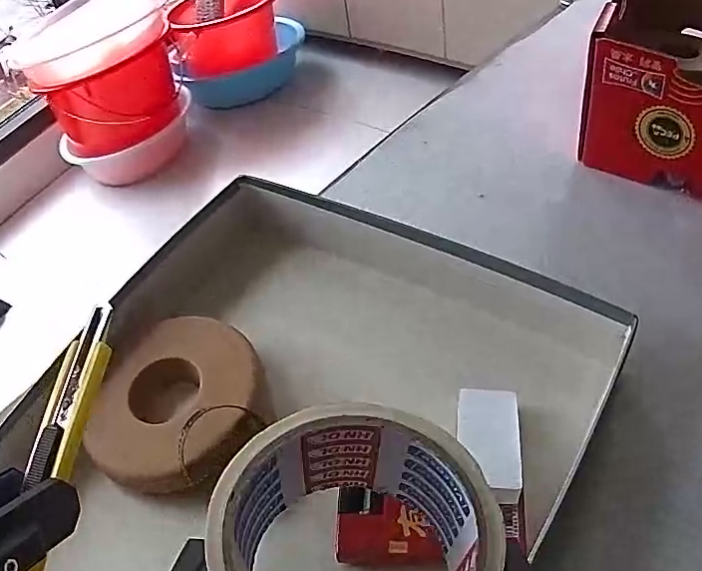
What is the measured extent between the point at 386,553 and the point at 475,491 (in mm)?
108

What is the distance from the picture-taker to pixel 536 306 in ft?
0.843

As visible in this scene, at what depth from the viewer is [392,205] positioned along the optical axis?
0.343 meters

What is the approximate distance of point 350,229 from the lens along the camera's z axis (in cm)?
29.4

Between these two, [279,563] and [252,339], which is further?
[252,339]

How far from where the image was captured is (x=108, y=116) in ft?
4.010

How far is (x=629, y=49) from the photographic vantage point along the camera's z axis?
0.284 metres

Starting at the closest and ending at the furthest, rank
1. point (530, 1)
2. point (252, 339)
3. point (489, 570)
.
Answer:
point (489, 570)
point (252, 339)
point (530, 1)

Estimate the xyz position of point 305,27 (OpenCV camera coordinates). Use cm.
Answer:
(-12.6, -73.5, 163.4)

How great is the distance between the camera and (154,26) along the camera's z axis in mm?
1166

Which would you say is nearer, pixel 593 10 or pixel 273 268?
pixel 273 268

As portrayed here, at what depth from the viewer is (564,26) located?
0.493m

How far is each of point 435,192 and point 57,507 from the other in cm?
26.1

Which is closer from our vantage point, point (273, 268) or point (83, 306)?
point (273, 268)

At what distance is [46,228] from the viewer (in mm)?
1306

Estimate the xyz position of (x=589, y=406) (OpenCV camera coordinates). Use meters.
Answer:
(0.100, 0.048, 0.241)

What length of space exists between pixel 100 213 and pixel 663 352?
127.4cm

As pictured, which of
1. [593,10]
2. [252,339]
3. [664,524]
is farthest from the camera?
[593,10]

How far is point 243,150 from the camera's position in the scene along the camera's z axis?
1.372 meters

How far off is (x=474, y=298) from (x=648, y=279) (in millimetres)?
97

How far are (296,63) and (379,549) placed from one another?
1599 millimetres

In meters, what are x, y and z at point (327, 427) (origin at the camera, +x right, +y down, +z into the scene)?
(-0.005, 0.027, 0.117)

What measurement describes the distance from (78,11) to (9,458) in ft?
3.561
